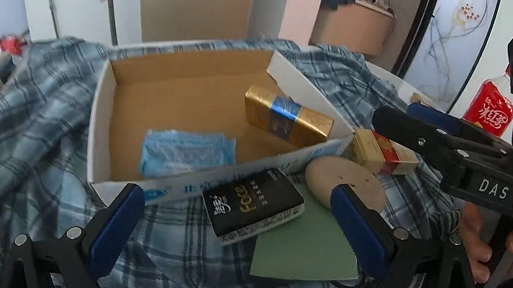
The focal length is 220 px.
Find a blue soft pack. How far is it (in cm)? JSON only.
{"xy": [169, 153], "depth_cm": 17.3}
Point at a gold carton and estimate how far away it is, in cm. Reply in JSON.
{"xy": [271, 112], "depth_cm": 20.7}
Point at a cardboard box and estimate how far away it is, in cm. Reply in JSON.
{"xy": [194, 92], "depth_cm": 28.1}
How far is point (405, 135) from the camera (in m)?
0.105
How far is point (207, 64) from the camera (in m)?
0.301
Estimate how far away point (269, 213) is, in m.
0.135
